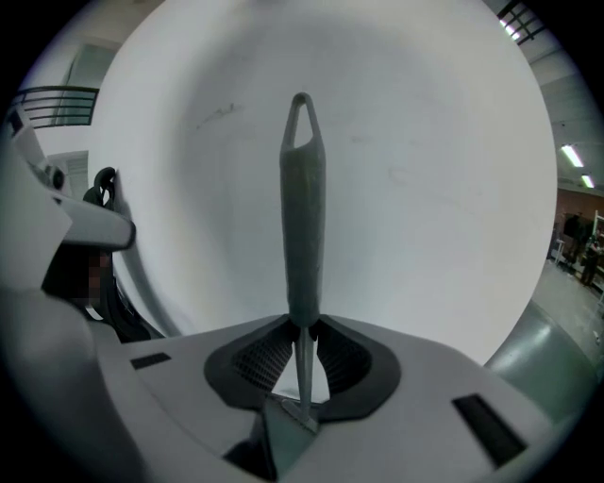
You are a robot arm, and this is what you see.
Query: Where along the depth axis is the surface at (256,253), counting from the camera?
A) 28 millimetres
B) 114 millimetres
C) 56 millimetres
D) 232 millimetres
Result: D
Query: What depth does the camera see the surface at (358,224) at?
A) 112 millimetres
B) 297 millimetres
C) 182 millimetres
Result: C
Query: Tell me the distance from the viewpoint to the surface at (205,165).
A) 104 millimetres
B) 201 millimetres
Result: B
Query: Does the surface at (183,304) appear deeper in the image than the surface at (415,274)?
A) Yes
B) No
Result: A
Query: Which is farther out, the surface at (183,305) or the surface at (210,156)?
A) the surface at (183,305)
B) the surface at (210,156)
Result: A
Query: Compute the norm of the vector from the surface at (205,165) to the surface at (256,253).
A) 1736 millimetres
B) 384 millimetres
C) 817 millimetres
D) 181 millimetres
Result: D
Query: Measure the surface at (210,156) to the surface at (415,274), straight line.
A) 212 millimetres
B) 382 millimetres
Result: B
